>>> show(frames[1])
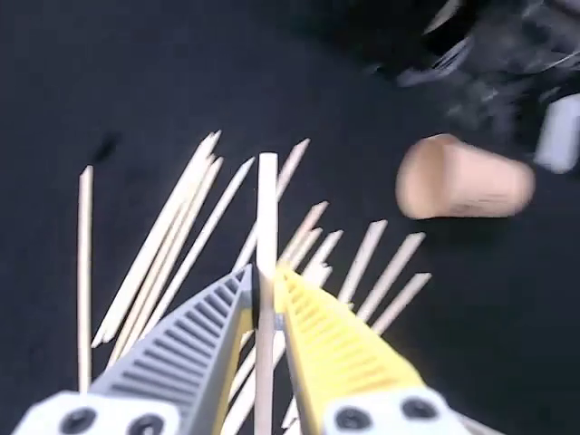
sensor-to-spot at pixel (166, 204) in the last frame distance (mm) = 385
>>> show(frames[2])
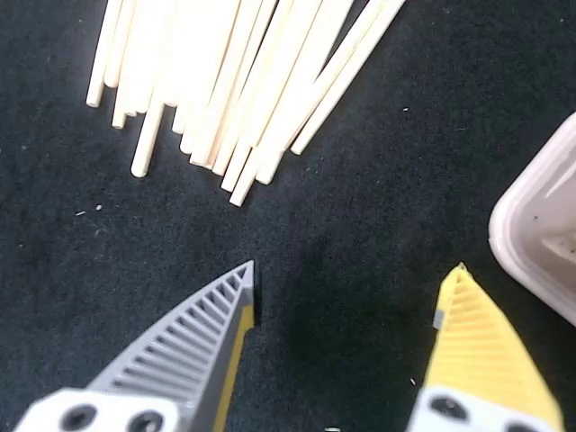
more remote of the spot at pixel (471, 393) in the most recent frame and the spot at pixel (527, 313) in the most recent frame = spot at pixel (527, 313) in the most recent frame
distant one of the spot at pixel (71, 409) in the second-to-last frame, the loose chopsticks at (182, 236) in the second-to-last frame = loose chopsticks at (182, 236) in the second-to-last frame
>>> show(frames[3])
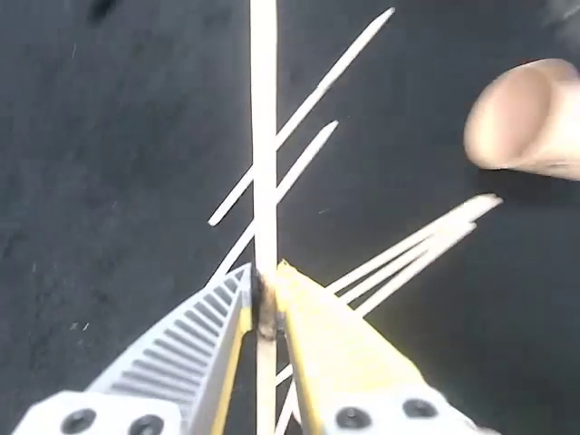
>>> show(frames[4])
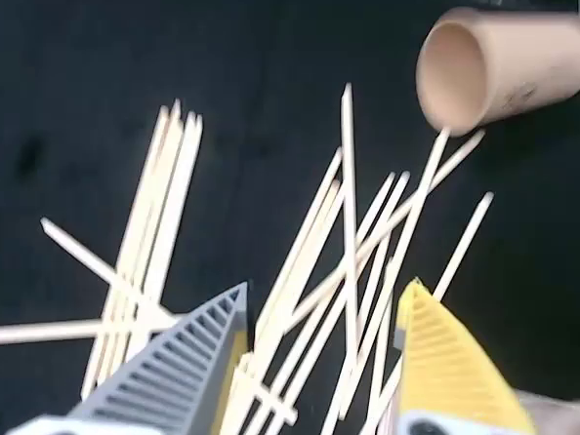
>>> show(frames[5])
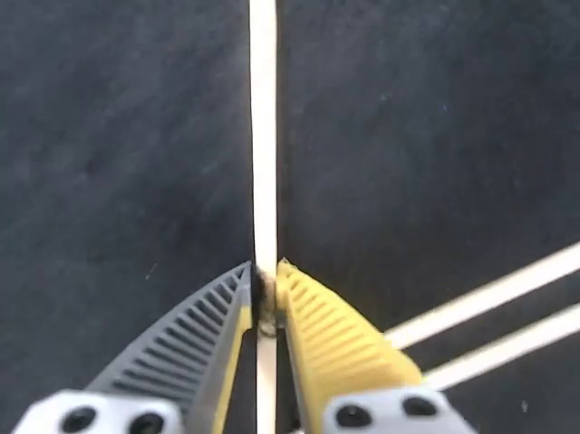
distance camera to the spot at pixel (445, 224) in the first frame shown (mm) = 408
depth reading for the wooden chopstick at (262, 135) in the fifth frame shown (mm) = 109
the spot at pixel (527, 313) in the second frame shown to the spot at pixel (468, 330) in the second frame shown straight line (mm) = 67
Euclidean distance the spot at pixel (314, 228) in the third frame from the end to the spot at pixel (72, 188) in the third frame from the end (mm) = 169
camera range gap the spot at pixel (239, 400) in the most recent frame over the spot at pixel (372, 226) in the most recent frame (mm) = 20
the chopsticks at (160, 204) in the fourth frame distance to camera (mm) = 324
